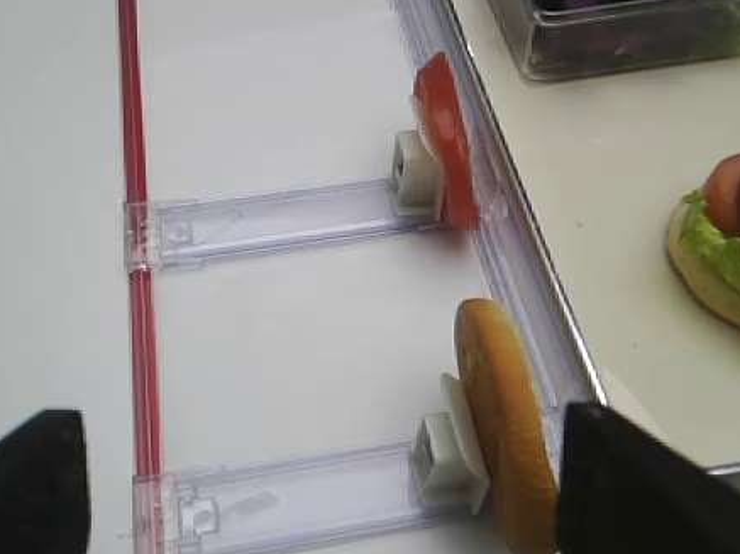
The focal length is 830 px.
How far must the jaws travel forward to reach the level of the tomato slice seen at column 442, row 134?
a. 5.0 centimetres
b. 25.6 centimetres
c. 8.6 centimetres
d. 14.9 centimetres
b. 25.6 centimetres
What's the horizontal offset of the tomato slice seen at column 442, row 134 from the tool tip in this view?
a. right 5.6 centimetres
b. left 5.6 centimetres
a. right 5.6 centimetres
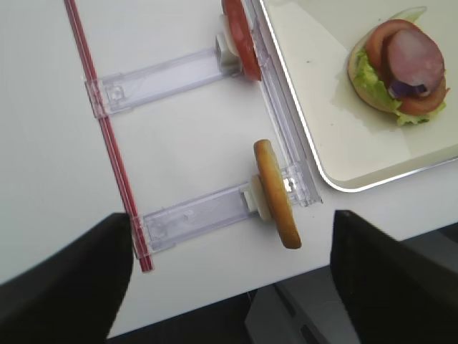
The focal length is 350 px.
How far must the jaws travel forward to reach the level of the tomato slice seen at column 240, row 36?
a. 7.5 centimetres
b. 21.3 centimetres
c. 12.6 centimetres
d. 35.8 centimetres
b. 21.3 centimetres
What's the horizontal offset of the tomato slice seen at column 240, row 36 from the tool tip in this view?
Right 1.0 centimetres
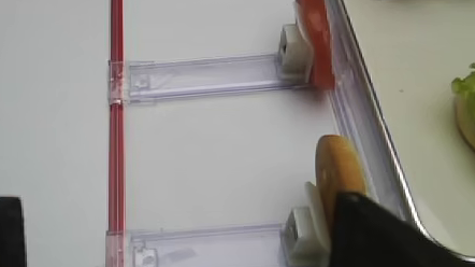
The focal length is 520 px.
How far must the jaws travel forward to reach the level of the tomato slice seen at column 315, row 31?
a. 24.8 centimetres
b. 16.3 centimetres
a. 24.8 centimetres
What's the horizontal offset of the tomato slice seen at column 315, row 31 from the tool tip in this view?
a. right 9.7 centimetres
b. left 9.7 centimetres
a. right 9.7 centimetres
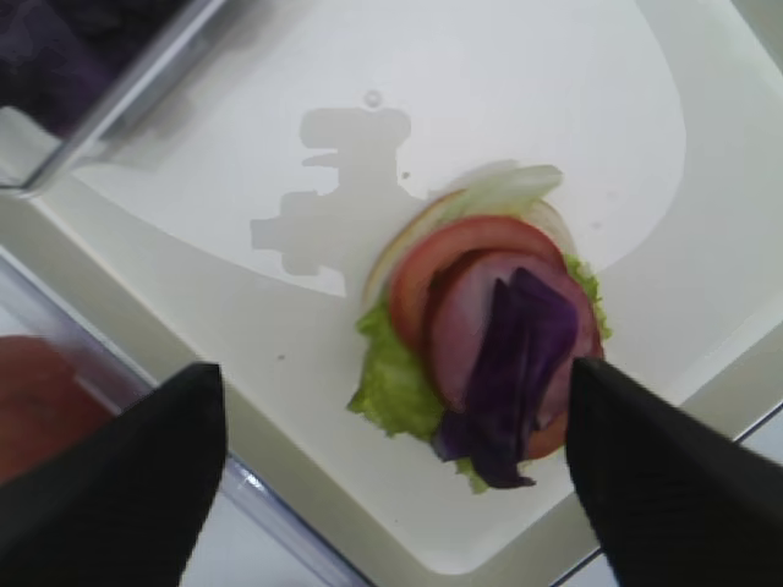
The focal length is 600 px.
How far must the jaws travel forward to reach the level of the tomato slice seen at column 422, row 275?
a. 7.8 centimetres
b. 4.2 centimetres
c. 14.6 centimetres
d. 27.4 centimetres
a. 7.8 centimetres
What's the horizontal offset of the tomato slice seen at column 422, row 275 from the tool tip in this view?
Right 1.0 centimetres
